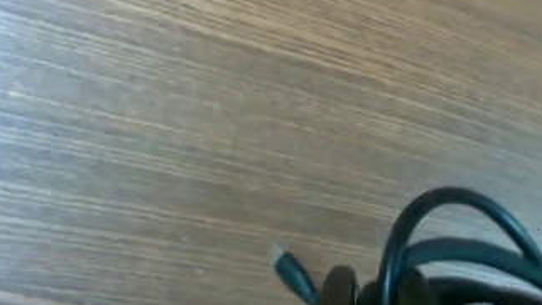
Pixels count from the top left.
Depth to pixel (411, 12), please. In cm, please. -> 27.4 cm.
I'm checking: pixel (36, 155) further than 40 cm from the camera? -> No.
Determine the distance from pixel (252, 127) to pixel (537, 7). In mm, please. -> 180 mm.
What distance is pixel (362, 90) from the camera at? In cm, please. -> 26.5 cm.
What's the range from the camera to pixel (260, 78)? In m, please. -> 0.256 m.
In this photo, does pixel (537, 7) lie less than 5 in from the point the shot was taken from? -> No.
